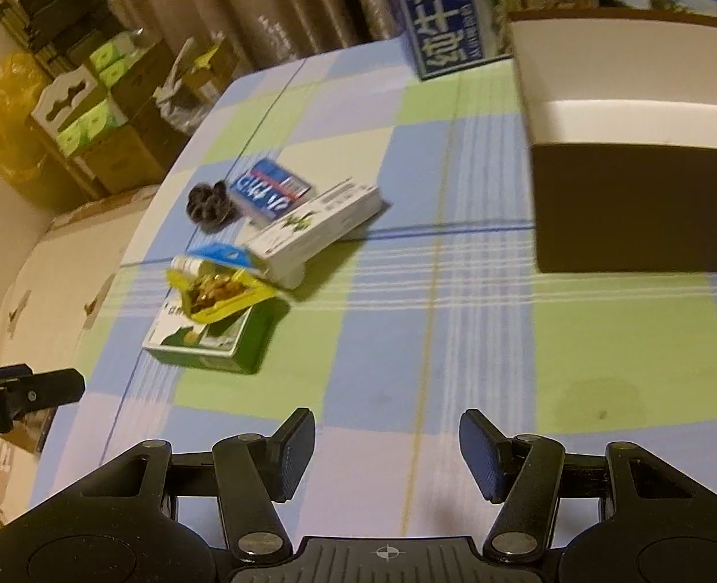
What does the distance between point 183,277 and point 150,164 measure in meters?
1.008

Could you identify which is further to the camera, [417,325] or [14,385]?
[417,325]

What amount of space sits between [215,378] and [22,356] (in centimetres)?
112.7

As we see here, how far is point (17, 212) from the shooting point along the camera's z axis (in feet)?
4.366

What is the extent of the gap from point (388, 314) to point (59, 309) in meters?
1.163

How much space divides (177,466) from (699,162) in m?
0.281

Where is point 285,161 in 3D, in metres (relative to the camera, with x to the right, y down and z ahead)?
(-0.089, -0.157, 0.508)

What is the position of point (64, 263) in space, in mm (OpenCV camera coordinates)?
(-975, -105, 1203)

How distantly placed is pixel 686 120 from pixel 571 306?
0.288 meters

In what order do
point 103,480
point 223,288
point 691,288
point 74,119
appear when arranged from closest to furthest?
point 103,480, point 691,288, point 223,288, point 74,119

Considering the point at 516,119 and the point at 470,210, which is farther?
the point at 516,119

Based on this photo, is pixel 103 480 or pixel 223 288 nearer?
pixel 103 480

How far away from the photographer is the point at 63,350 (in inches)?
36.83

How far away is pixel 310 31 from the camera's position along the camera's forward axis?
4.703 feet

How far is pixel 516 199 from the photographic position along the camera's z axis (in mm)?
357

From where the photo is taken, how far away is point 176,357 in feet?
1.173

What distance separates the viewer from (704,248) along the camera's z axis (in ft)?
0.779

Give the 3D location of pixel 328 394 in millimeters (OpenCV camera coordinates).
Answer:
(-22, 73, 306)

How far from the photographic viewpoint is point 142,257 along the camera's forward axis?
50.2 cm

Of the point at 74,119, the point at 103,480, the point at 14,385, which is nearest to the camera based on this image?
the point at 103,480

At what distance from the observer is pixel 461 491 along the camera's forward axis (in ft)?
0.769

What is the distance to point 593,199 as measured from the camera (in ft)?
0.776

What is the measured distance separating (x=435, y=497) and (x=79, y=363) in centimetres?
42.6
